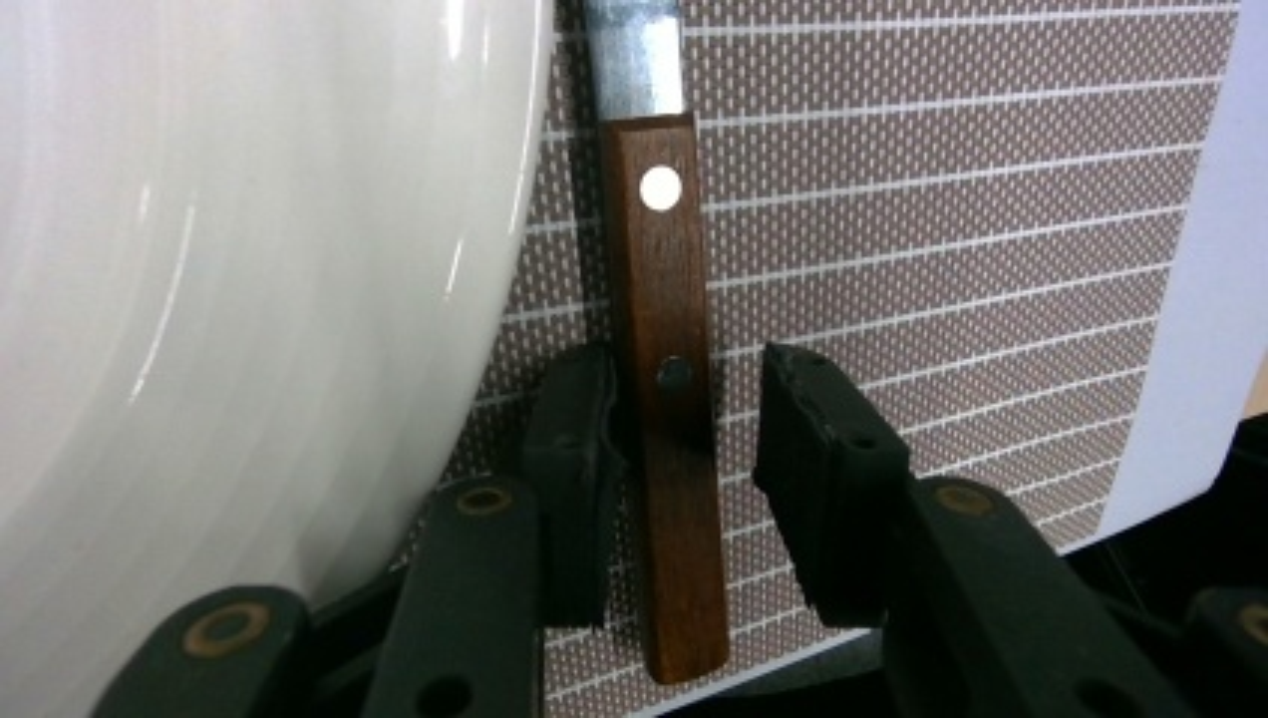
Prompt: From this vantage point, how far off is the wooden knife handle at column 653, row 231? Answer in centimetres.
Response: 9.1 cm.

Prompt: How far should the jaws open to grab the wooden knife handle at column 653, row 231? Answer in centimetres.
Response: 1.0 cm.

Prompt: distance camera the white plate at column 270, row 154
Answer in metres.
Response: 0.058 m.

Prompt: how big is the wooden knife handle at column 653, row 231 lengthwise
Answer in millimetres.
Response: 85 mm.

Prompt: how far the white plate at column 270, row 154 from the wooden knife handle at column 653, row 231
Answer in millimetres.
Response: 49 mm.

